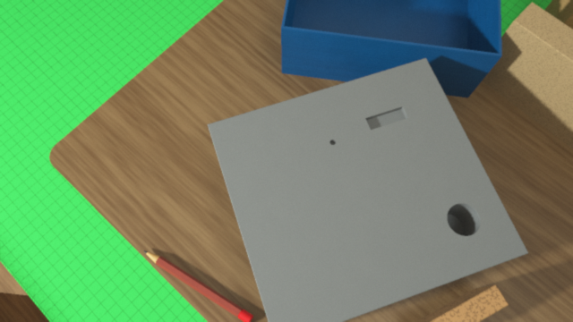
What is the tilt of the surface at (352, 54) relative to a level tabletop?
Approx. 90°.
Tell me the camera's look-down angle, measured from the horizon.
Approx. 70°.
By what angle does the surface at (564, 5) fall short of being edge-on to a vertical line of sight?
Approx. 0°.
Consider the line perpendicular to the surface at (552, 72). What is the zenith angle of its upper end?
Approx. 90°.
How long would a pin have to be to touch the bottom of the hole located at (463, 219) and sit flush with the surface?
Approx. 3.6 cm.
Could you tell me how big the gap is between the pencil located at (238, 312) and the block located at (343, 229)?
Approx. 1.4 cm.
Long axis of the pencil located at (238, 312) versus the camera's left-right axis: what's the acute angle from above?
Approx. 31°.
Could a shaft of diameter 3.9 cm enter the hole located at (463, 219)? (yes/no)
No.
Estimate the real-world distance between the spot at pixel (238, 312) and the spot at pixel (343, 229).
Approx. 12.6 cm.
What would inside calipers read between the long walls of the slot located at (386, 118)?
Approx. 1.2 cm.
